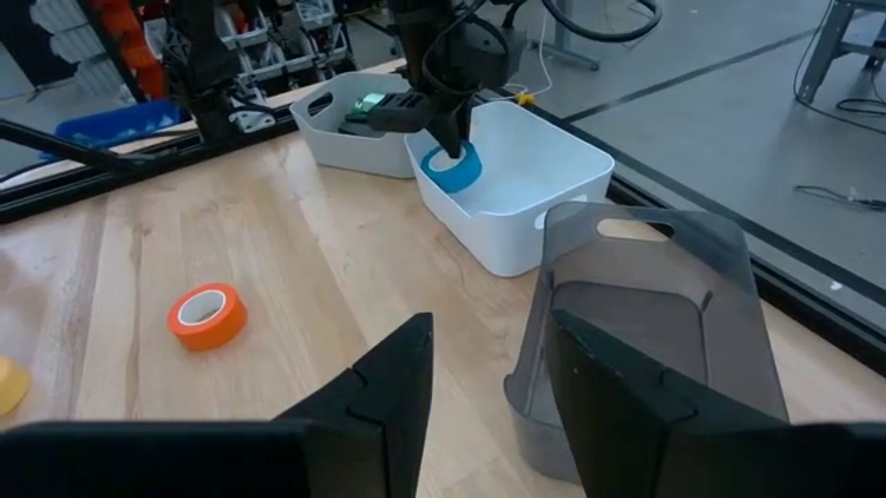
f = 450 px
Would pushing the orange tape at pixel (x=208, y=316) toward the gripper mean moving it rightward in the camera's view?
a) no
b) yes
=> b
To tow the blue tape roll farther from the orange tape, which way should the robot drag it, right or left?
a) left
b) right
=> b
